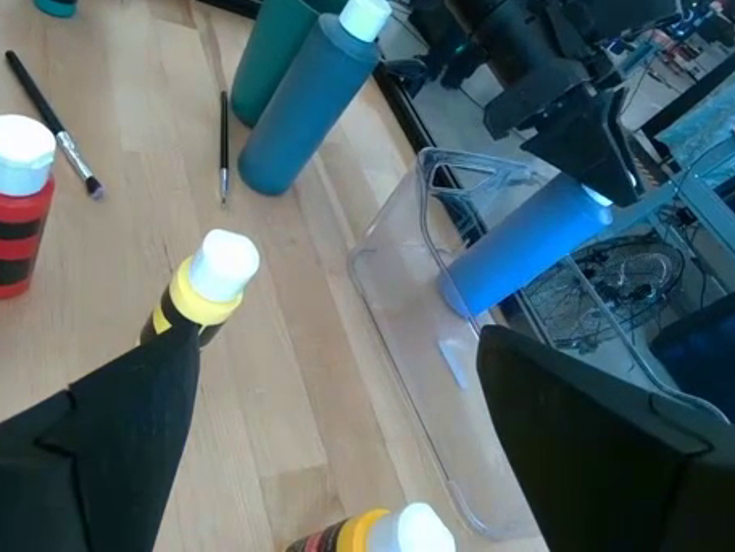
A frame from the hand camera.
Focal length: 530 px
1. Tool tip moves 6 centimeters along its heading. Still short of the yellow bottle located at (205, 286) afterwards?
yes
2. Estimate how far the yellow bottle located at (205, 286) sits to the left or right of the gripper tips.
Probably 5.1 centimeters left.
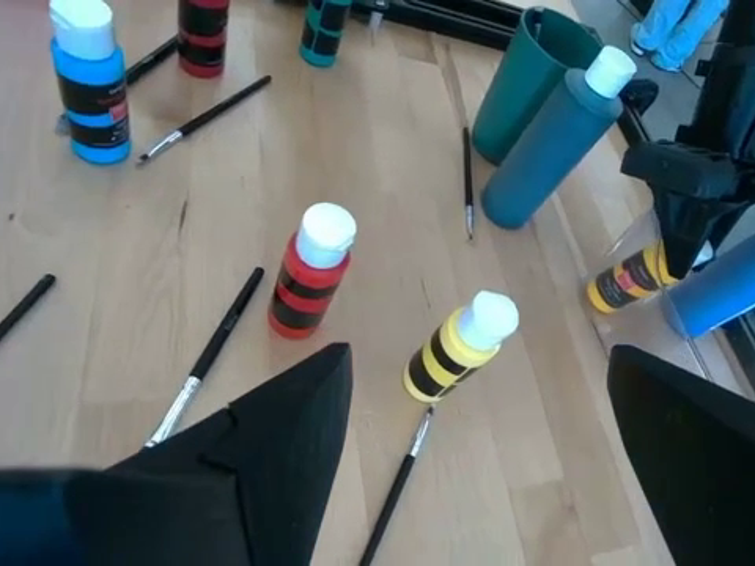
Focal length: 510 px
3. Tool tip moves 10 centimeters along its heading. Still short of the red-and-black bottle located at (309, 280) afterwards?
yes
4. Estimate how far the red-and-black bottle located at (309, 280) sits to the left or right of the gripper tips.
Probably 7.8 centimeters left.
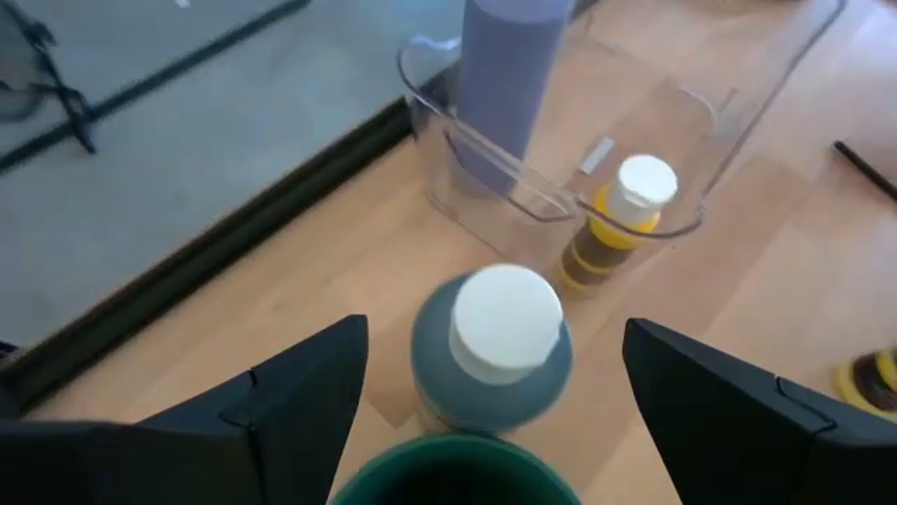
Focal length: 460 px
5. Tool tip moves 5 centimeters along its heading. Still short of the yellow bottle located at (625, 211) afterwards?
yes
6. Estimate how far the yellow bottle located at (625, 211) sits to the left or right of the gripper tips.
Probably 7.1 centimeters right.
